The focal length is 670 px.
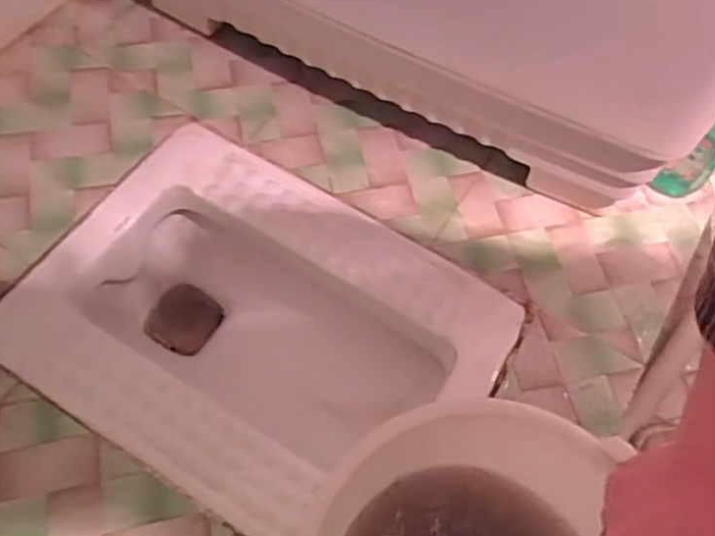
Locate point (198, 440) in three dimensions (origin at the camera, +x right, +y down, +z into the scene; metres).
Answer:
(-0.173, 0.188, 0.730)

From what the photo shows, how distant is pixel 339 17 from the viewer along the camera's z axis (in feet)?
2.51

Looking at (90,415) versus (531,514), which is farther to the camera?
(90,415)

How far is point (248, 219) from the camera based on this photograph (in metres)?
0.88

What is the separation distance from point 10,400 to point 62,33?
1.863ft

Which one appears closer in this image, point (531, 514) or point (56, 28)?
point (531, 514)

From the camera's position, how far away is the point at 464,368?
78.4 cm

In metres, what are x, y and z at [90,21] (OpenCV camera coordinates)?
(-0.406, -0.376, 1.023)

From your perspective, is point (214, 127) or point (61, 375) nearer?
point (61, 375)

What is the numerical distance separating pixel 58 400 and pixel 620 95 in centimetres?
67.8

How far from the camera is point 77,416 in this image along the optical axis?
2.426ft

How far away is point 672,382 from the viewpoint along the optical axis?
2.849ft

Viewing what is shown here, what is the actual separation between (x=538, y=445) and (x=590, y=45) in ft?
1.16

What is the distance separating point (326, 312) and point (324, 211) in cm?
13.3

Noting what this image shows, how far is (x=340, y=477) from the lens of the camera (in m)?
0.52

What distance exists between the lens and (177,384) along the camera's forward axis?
29.88 inches

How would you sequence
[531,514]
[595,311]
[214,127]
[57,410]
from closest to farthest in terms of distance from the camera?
[531,514], [57,410], [595,311], [214,127]

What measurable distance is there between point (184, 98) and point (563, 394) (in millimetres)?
654

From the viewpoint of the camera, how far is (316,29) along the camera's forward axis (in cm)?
82.1

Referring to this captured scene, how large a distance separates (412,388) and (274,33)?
0.50m

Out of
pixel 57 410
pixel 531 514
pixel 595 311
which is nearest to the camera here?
pixel 531 514

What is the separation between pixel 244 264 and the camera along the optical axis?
91.8 cm

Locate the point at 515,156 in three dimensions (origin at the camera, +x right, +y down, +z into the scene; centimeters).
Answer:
(20.3, -14.3, 85.6)
